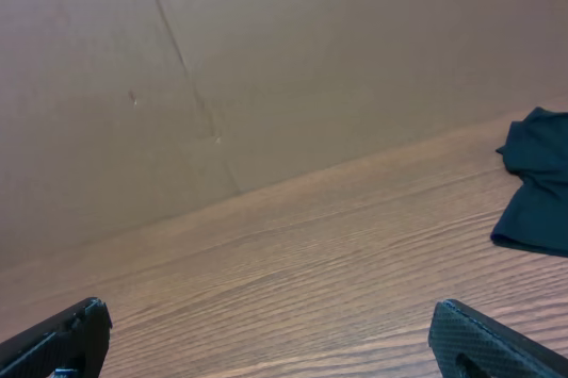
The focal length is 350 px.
Would you say the cloth at x=555, y=223 is left or right of the gripper? -> right
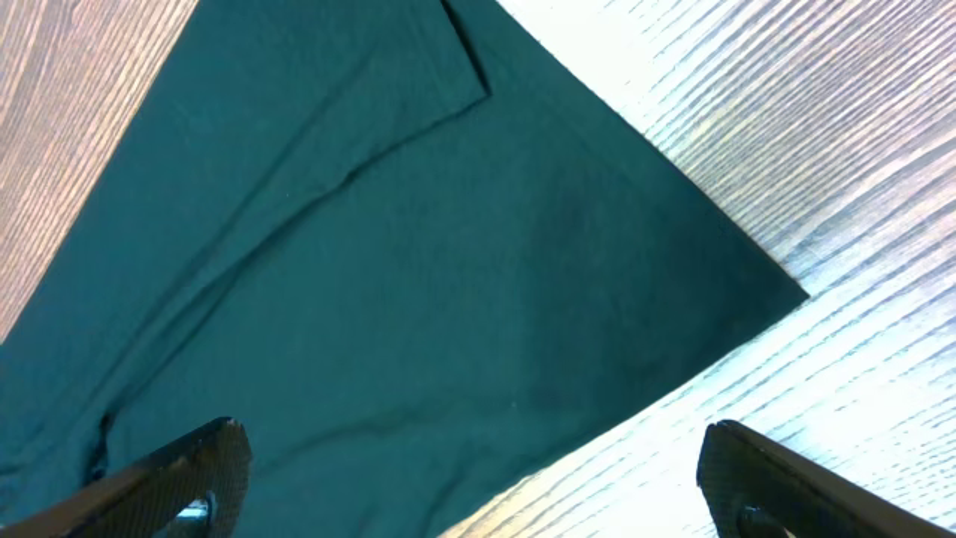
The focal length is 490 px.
Would you say the garment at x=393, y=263 is left or right of the gripper? -> left
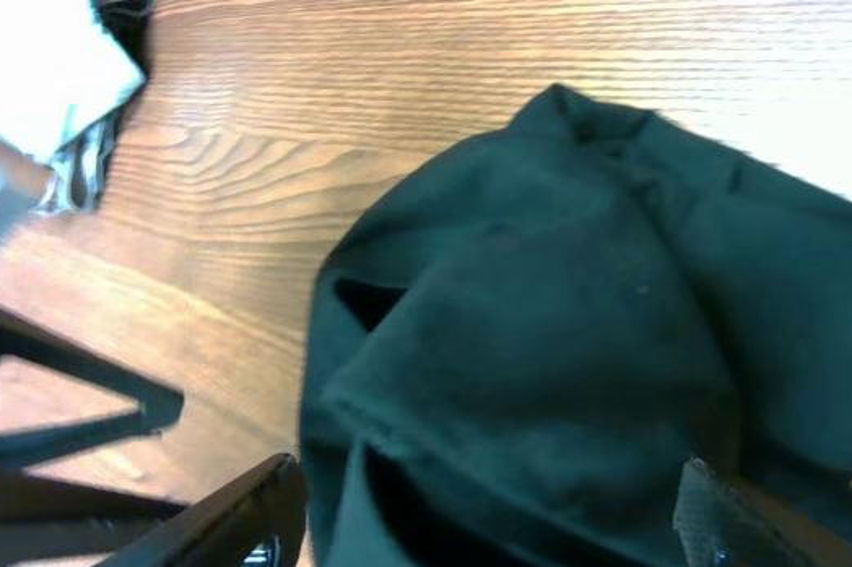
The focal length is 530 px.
Would you say the cloth at x=595, y=356 is left or right of the gripper? -> right
